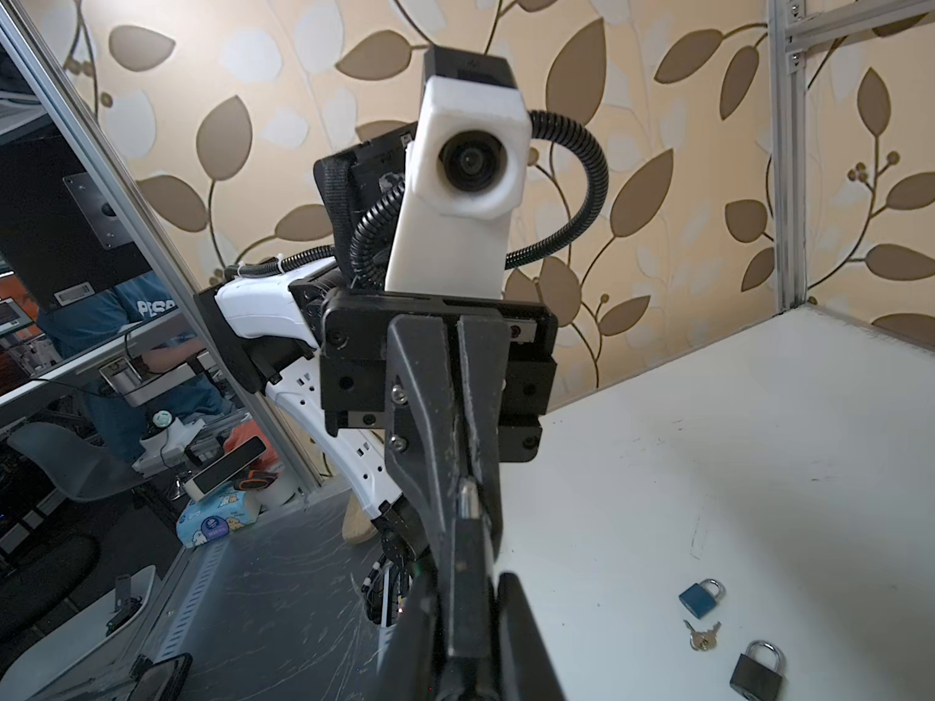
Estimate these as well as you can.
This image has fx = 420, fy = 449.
Under the convention that brightness falls off with distance from the lens in a depth image, which object shows up more brightly, the thin silver key at pixel (465, 501) or the black padlock at pixel (759, 674)?
the thin silver key
To crop this photo so the thin silver key at pixel (465, 501) stays in but the black padlock at pixel (759, 674) is cut off, which side should I trim from, right or left?
right
To crop this photo so the black padlock at pixel (759, 674) stays in but the thin silver key at pixel (465, 501) is cut off, which side should I trim from, left or right?
left
Suppose scene points in front of the lens get negative z values. Which object's z is the maximum of the two, the thin silver key at pixel (465, 501) or the black padlock at pixel (759, 674)?
the thin silver key
